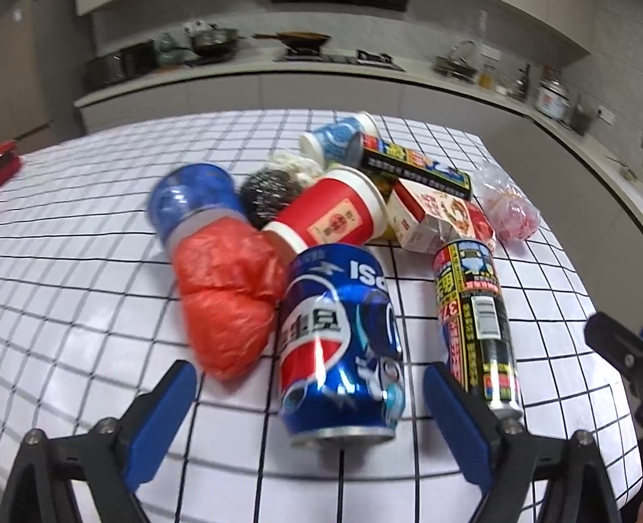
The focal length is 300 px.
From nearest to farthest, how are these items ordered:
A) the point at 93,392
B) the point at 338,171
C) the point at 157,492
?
the point at 157,492
the point at 93,392
the point at 338,171

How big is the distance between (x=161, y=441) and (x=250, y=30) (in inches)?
89.95

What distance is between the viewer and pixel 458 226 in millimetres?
248

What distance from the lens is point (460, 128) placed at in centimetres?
152.8

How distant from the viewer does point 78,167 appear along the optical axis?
393 mm

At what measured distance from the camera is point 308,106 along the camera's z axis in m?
1.49

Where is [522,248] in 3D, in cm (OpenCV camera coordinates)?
(23.5, -1.9, 29.0)

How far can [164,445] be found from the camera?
7.1cm

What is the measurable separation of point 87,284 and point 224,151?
0.886ft

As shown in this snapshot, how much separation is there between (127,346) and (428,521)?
237 millimetres

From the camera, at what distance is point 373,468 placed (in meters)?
0.14

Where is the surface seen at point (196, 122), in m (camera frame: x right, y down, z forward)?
(-0.240, -0.277, 0.500)

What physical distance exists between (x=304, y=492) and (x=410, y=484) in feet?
0.21

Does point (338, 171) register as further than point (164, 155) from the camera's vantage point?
No

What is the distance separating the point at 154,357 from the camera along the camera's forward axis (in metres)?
0.18

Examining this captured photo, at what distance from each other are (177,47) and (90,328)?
216.1cm

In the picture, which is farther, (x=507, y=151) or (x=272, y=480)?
(x=507, y=151)

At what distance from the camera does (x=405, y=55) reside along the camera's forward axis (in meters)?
1.69

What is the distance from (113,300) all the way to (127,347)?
0.177ft

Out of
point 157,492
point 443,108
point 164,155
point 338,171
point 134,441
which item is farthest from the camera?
point 443,108

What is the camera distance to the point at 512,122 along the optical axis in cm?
143.2

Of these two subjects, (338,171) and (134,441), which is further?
(338,171)

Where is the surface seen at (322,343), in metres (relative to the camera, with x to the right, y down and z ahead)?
(0.001, 0.037, 0.132)
